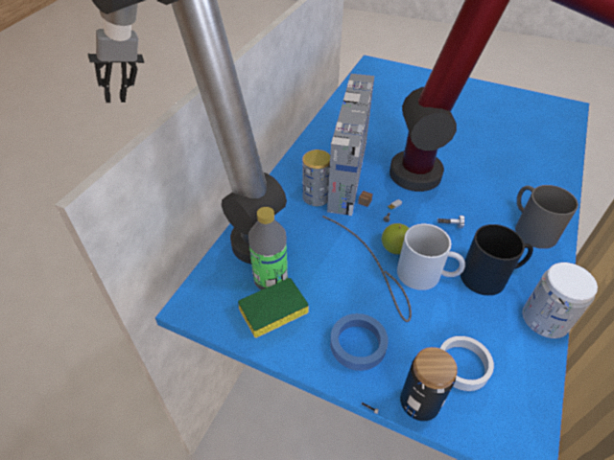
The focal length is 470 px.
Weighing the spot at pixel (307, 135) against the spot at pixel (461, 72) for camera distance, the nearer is the spot at pixel (461, 72).
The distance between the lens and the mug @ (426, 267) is 0.895 meters.
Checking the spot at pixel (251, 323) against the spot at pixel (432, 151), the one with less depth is the spot at pixel (251, 323).
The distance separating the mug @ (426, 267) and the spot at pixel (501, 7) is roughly 0.495 meters.
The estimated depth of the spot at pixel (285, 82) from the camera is 1.324 meters.
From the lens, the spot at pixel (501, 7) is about 0.857 meters away.
